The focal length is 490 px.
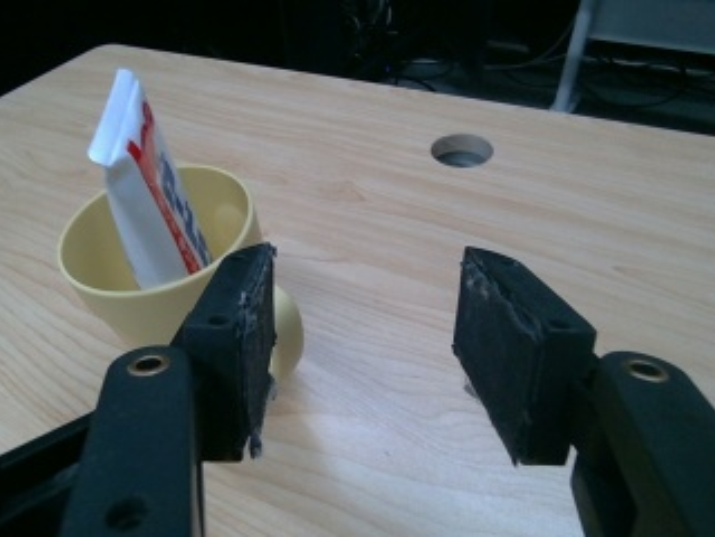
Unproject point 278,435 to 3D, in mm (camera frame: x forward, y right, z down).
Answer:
(241, -40, 83)

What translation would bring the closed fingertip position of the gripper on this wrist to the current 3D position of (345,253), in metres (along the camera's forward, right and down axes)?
(0.215, -0.011, -0.016)

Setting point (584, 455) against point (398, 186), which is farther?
point (398, 186)

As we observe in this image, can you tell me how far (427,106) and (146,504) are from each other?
453 mm

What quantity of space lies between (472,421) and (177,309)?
0.489 ft

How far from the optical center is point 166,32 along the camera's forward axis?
135.5 cm

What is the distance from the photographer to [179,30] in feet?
4.544

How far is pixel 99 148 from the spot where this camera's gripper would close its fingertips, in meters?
0.091

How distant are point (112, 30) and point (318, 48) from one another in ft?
2.197

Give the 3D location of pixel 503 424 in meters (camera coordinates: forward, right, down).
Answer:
(0.085, 0.025, 0.027)

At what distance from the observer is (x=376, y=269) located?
31.6 cm

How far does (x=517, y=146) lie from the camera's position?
39.8cm

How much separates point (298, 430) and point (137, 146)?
0.513 ft

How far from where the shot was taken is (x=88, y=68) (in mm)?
598

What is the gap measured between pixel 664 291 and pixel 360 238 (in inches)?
7.21

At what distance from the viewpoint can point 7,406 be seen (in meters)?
0.263

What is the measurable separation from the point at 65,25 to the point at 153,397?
1.216 meters

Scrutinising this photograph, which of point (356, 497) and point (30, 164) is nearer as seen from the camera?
point (356, 497)

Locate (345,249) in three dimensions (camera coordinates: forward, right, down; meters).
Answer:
(0.330, -0.009, -0.013)

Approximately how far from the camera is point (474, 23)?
1479 millimetres

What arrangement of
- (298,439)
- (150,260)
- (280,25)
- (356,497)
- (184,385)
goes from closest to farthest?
1. (184,385)
2. (150,260)
3. (356,497)
4. (298,439)
5. (280,25)

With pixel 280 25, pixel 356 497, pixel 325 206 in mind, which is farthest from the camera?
pixel 280 25

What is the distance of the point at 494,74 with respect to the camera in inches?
70.55

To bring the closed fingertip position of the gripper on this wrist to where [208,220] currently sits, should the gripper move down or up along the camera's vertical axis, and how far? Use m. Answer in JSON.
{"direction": "up", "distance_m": 0.032}

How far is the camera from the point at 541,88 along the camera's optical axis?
1.695 m

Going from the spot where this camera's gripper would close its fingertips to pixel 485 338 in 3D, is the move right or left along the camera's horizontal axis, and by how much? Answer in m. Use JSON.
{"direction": "right", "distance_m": 0.022}

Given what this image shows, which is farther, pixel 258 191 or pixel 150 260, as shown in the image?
pixel 258 191
